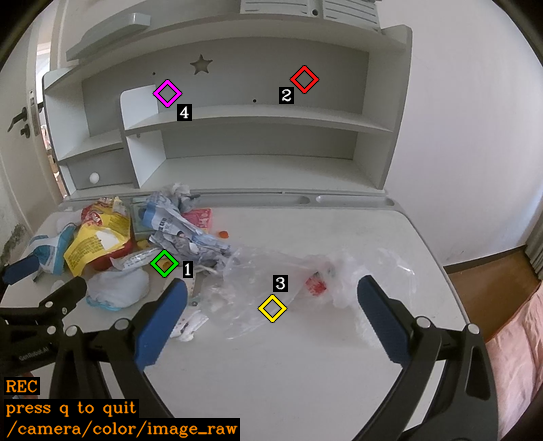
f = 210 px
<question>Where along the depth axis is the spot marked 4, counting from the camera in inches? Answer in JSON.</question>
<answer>{"value_in": 13.8}</answer>
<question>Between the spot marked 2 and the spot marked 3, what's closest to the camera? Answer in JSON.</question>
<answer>{"value": "spot marked 3"}</answer>
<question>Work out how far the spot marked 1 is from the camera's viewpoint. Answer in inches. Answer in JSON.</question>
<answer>{"value_in": 8.3}</answer>
